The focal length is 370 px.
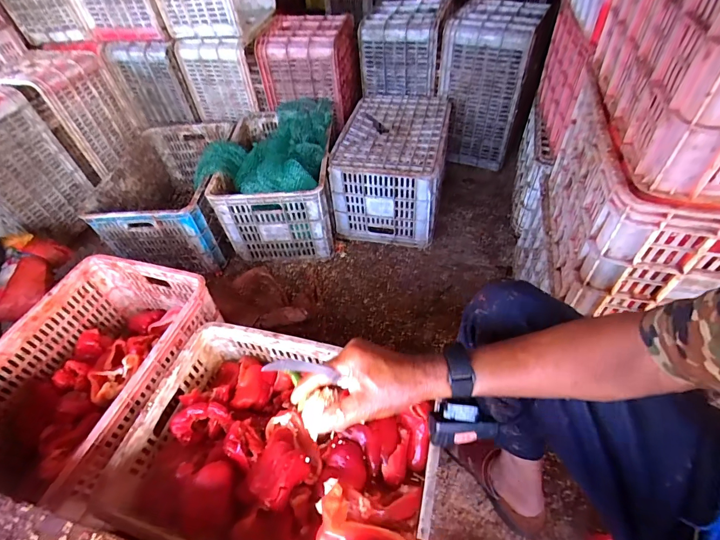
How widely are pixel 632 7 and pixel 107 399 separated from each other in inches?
47.75

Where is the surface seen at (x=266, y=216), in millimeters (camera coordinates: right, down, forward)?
(-285, -163, 1115)

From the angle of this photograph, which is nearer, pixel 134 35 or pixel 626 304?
pixel 626 304

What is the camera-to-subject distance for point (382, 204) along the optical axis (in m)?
1.18

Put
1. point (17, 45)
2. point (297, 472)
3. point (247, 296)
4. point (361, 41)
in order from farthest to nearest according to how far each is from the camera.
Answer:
1. point (17, 45)
2. point (361, 41)
3. point (247, 296)
4. point (297, 472)

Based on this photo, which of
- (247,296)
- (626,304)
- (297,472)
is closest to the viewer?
(297,472)

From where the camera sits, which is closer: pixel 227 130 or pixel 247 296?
pixel 247 296

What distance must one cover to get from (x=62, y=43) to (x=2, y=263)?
100.9 centimetres

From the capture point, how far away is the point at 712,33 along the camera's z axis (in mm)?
395

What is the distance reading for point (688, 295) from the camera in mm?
594

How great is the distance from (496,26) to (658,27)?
2.933ft

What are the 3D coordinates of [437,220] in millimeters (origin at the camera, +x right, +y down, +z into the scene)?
(271, -174, 1290)

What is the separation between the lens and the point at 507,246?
1205 millimetres

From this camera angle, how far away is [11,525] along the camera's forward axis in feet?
1.60

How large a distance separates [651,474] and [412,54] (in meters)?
1.36

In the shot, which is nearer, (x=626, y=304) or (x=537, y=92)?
(x=626, y=304)

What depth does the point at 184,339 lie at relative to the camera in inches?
31.92

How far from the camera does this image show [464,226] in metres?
1.29

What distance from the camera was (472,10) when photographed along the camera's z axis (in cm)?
132.8

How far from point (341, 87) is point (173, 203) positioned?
32.52 inches

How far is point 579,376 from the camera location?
1.224 feet

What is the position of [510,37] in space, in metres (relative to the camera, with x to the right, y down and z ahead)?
(0.484, -0.748, 1.183)

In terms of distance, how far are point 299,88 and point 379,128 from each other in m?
0.34
